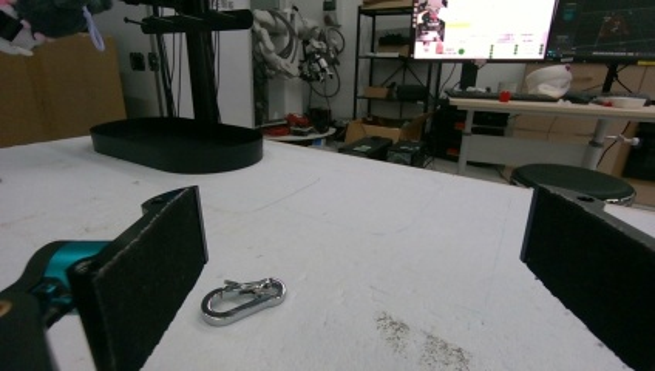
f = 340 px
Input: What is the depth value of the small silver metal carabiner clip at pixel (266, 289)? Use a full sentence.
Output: In this image, the depth of the small silver metal carabiner clip at pixel (266, 289) is roughly 20.1 centimeters.
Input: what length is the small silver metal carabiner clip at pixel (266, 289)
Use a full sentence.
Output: The span of the small silver metal carabiner clip at pixel (266, 289) along its longest direction is 4.5 centimeters.
